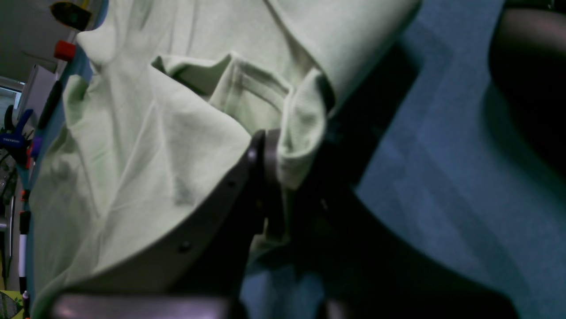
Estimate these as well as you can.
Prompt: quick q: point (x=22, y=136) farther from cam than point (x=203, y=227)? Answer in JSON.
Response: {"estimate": true}

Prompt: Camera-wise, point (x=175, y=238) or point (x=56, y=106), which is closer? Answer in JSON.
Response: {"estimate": "point (x=175, y=238)"}

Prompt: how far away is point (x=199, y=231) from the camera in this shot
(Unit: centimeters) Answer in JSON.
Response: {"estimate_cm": 6.3}

